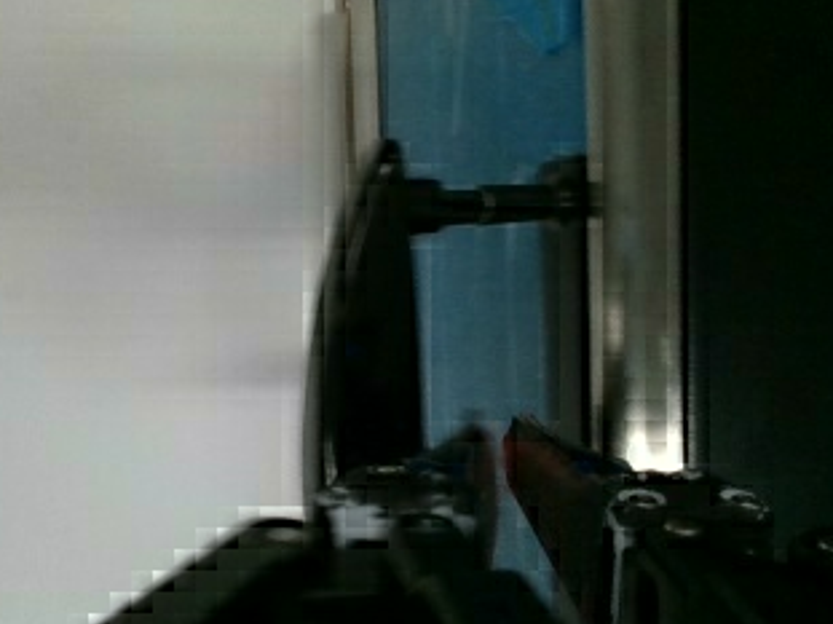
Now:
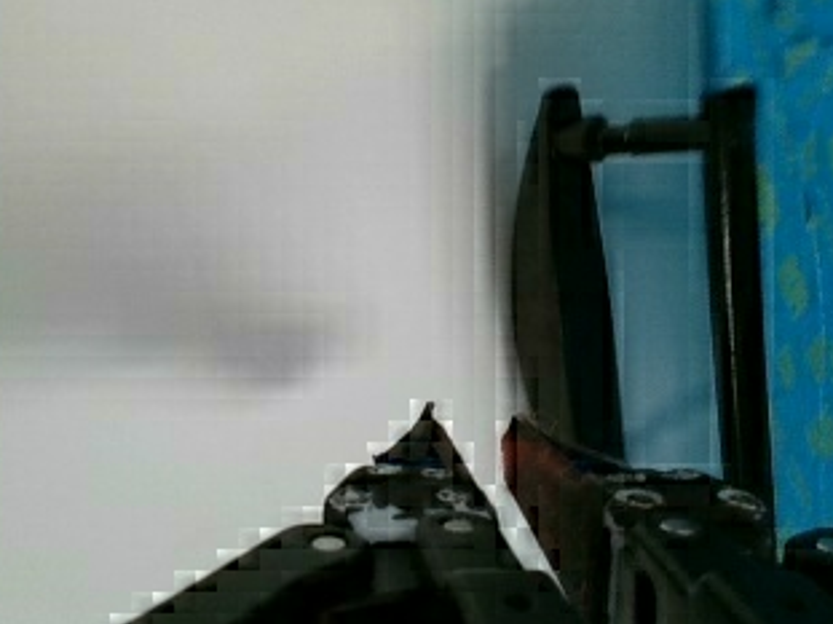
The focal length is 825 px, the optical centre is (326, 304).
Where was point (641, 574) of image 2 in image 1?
on the gripper
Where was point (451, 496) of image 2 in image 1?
on the gripper
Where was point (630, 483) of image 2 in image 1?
on the gripper
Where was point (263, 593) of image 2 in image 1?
on the gripper
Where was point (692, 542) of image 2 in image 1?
on the gripper
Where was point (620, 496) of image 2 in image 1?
on the gripper
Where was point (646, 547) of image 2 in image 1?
on the gripper
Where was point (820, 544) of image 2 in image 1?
on the gripper
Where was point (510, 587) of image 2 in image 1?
on the gripper
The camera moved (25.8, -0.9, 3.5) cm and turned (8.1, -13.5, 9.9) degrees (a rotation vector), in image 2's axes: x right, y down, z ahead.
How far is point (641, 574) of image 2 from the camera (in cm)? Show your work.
Same point in image 1: it moves with the camera, so can't triangulate
Estimated depth: about 10.7 cm
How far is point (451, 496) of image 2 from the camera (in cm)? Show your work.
Same point in image 1: it moves with the camera, so can't triangulate
Estimated depth: about 12.8 cm
